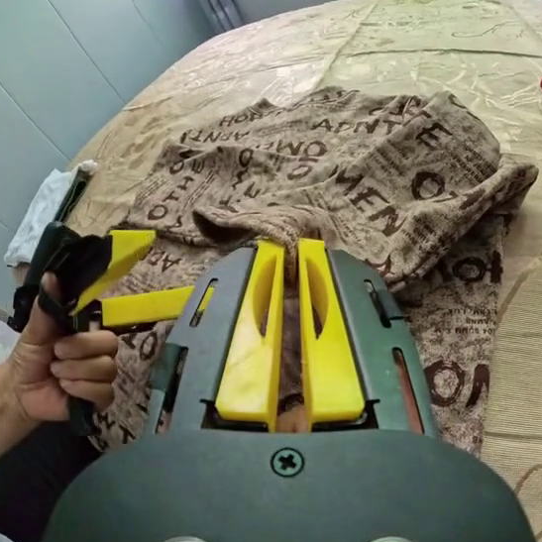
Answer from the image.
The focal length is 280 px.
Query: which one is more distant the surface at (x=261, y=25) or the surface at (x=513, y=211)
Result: the surface at (x=261, y=25)
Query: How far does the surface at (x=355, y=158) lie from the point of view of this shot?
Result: 41 centimetres
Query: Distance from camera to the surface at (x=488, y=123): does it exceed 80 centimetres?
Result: no
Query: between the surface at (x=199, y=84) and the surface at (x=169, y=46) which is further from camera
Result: the surface at (x=169, y=46)
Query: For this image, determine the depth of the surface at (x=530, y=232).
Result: 24 centimetres
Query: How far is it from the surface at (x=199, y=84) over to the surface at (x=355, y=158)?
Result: 89 centimetres
